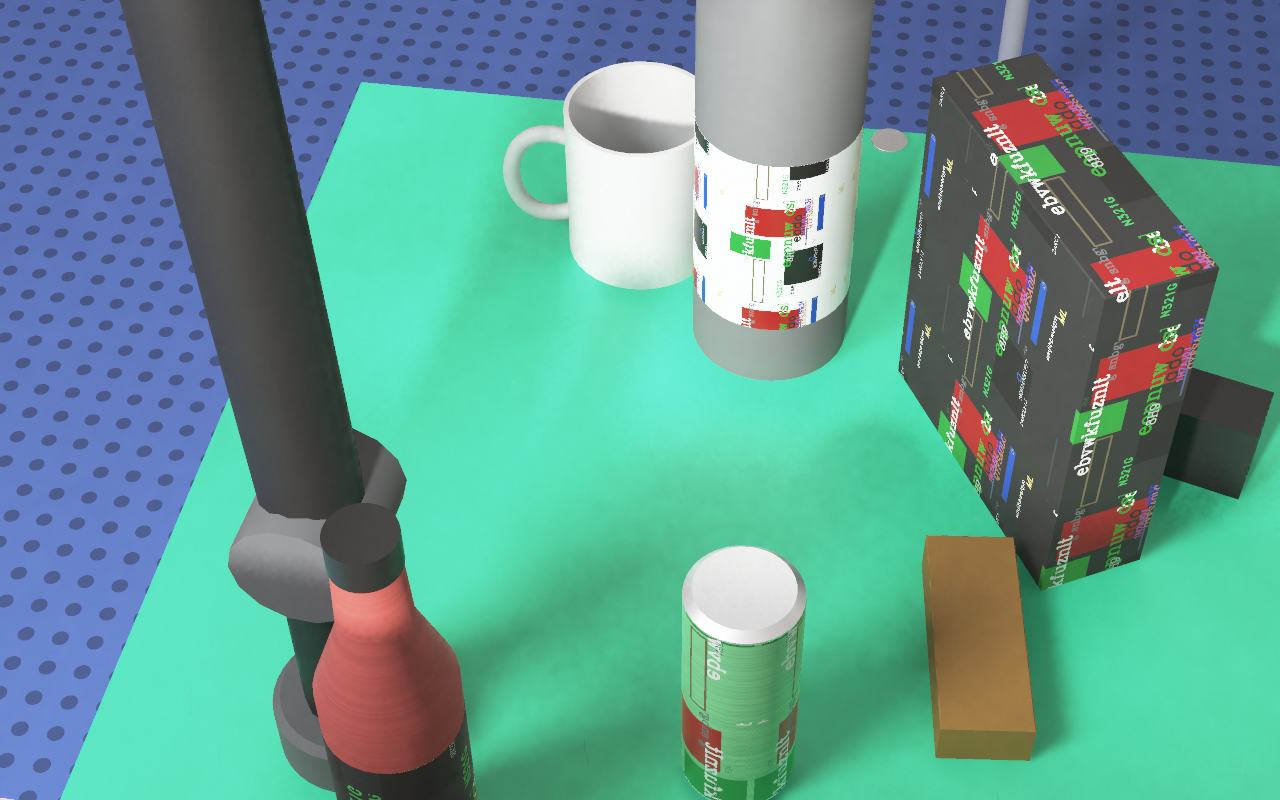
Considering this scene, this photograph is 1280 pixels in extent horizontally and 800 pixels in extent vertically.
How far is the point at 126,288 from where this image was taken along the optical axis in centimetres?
243.9

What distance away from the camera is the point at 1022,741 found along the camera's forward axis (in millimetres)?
922

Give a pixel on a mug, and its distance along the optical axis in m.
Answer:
(621,190), 1.107 m

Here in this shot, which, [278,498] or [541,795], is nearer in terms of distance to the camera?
[278,498]

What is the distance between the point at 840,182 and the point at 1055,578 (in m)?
0.230

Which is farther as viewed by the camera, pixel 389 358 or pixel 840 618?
pixel 389 358

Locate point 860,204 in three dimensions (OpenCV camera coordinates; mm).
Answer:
(135, -120, 1210)

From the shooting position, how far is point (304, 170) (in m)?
2.591

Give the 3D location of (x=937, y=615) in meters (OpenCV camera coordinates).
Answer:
(0.145, 0.105, 0.962)

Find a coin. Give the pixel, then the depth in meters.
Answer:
(889, 141), 1.248 meters

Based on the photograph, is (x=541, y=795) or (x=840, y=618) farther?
(x=840, y=618)

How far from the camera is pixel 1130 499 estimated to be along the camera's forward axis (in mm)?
973

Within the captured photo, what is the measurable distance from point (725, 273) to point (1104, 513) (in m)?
0.238

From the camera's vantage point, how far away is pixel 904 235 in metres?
1.190

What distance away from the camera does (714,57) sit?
968 millimetres

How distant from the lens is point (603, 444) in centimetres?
107.6

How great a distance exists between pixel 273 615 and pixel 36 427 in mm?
1381

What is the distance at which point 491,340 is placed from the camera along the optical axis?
113.3 cm

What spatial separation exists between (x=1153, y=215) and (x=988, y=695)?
23.6 cm
